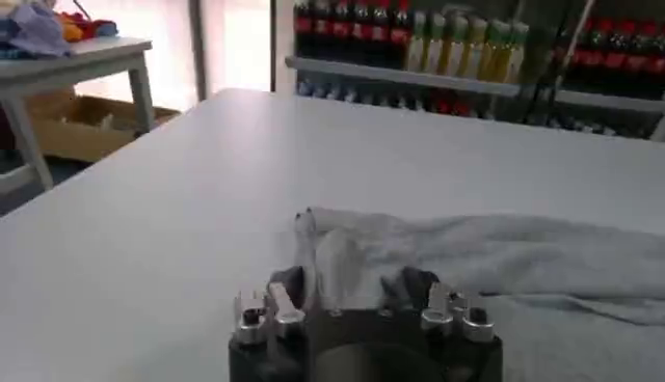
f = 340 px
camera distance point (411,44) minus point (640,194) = 85.2 cm.
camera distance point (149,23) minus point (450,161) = 150.2 cm.
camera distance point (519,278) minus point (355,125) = -27.1 cm.
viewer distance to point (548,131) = 58.7 cm.
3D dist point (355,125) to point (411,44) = 89.9 cm.
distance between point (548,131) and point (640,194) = 21.5 cm.
